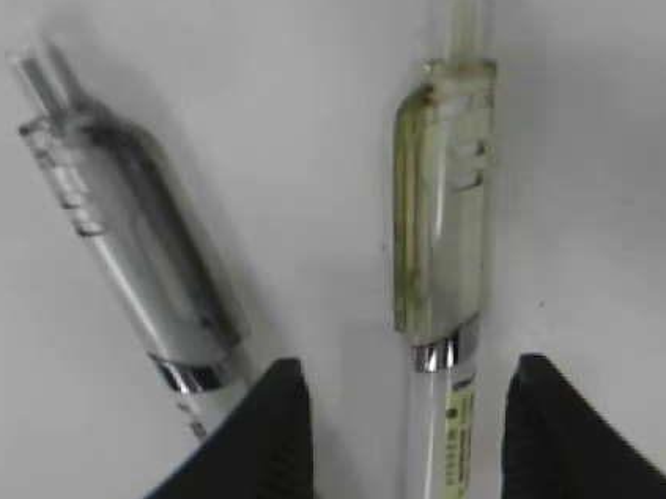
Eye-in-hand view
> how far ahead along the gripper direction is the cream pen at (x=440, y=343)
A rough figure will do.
About 1 centimeter, forward only.
